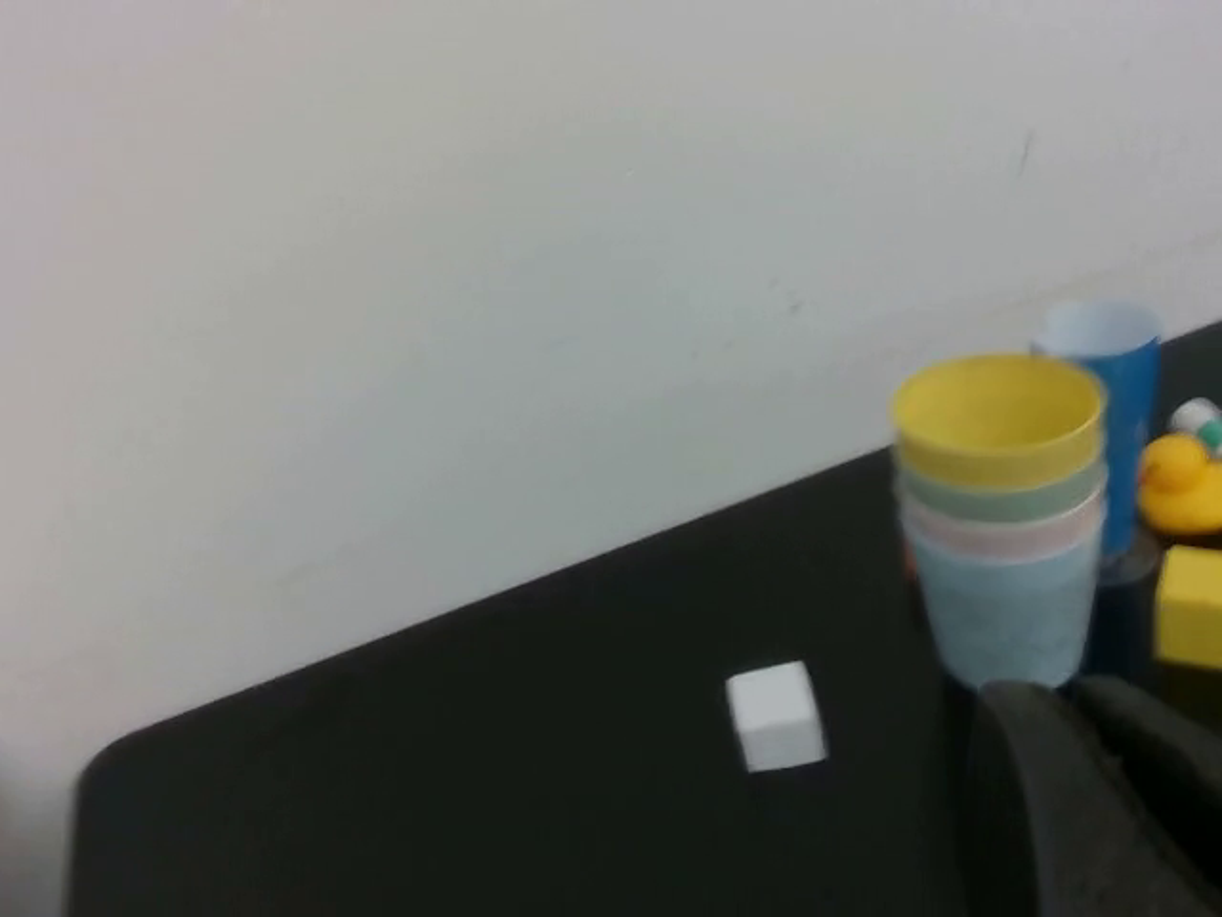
Toward the blue cup seen at column 1110, row 339, the green cup seen at column 978, row 505 must move in the image in this vertical direction: up.
As the camera sees it, getting the blue cup seen at column 1110, row 339 to the yellow cup seen at column 1003, row 419 takes a move of 62 mm left, 38 mm down and 43 mm back.
Centring the green cup seen at column 978, row 505 horizontally in the photo means moving it to the left.
